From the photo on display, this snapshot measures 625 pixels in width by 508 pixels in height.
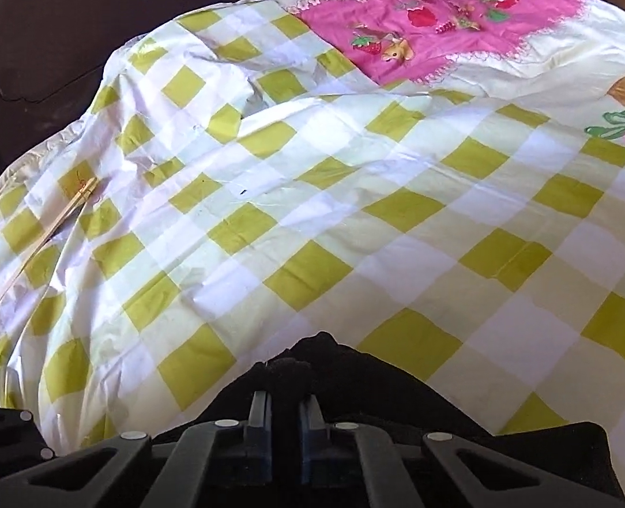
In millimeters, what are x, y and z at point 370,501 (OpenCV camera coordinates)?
(10, 39, 60)

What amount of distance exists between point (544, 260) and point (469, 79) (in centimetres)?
37.8

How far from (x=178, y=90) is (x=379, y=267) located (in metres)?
0.46

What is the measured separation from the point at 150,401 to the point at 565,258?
336mm

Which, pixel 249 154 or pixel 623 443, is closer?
pixel 623 443

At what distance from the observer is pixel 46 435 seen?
0.961 ft

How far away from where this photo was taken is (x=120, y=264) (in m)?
0.45

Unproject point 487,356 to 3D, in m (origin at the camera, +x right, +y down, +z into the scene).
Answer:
(0.109, 0.060, 0.245)

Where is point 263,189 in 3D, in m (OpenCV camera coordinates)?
(-0.053, -0.070, 0.463)

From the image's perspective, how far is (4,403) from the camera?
1.033 feet

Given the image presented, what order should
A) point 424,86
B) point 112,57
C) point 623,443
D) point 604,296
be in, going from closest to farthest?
point 623,443 < point 604,296 < point 424,86 < point 112,57

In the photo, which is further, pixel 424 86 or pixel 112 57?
pixel 112 57

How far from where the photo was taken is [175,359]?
1.046 ft

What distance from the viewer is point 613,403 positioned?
0.634 feet

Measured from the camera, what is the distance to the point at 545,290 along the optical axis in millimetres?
270

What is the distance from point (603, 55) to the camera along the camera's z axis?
0.58 m

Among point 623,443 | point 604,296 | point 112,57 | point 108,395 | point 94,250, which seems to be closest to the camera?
point 623,443

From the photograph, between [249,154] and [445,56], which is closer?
[249,154]

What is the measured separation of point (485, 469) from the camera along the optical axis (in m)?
0.07

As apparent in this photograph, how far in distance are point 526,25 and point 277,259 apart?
2.459 ft

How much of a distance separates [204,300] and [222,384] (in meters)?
0.09

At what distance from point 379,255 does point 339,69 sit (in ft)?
1.38

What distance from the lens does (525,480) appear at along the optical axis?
6.6cm
